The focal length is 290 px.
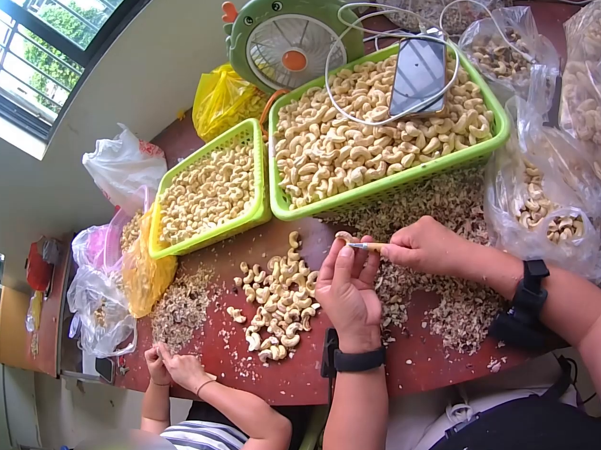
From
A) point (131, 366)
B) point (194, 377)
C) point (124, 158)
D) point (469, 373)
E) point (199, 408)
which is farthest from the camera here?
point (124, 158)

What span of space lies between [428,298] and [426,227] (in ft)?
0.36

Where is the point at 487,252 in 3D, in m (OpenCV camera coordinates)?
(0.200, 0.030, 0.268)

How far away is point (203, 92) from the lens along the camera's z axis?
2.212ft

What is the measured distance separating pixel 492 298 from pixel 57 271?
2257 mm

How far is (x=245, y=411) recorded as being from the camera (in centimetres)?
37.9

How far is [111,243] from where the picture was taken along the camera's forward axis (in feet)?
2.73

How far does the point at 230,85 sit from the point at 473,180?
1.819 feet

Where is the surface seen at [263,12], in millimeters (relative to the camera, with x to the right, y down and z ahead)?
(-64, -357, 394)

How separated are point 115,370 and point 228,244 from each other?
0.58m

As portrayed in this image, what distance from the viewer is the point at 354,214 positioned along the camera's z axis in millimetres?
452

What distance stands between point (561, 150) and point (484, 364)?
29.5 cm

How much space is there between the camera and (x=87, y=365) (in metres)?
1.29

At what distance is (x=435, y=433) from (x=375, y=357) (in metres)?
0.19

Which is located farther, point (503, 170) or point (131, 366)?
point (131, 366)

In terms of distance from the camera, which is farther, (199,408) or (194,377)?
(199,408)

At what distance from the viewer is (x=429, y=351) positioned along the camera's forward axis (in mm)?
322

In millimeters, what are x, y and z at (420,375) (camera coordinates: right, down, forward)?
(153, 193, 316)

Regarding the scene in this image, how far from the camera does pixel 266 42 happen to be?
51.9 centimetres

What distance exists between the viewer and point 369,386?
300 mm

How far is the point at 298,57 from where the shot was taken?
1.517 feet

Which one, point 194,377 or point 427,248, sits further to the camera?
point 194,377

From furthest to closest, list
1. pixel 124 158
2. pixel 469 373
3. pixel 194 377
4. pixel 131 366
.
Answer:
pixel 124 158 → pixel 131 366 → pixel 194 377 → pixel 469 373
